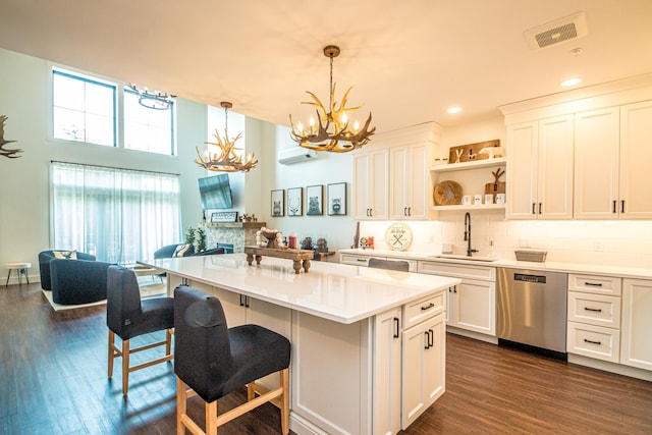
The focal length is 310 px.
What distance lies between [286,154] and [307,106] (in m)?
2.80

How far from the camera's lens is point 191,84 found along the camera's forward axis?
317cm

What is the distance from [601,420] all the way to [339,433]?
75.3 inches

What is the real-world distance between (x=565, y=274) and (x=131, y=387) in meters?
4.10

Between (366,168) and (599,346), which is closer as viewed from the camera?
(599,346)

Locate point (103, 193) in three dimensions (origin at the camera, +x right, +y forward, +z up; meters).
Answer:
(-5.20, 7.24, 0.57)

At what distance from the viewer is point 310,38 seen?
7.70ft

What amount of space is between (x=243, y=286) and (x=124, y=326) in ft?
3.57

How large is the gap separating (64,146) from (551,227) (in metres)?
9.25

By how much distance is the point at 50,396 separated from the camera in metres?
2.42

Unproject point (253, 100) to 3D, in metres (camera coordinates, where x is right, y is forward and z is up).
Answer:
(-0.86, 3.65, 1.38)

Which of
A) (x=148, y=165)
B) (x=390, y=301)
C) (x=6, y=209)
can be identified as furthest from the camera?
(x=148, y=165)

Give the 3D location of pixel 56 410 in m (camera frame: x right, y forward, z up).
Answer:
(-1.96, 2.25, -1.40)

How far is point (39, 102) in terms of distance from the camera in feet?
22.0

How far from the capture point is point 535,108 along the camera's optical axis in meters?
3.49

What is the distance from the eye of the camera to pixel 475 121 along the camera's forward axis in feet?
14.0

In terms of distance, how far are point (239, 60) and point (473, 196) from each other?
3.34 meters

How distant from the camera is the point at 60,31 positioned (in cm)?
227

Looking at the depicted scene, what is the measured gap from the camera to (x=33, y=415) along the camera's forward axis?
7.18ft

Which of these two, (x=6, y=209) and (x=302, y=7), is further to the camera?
(x=6, y=209)

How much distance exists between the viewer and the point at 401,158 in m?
4.64

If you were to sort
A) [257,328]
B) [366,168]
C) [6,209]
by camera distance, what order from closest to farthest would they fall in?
[257,328], [366,168], [6,209]
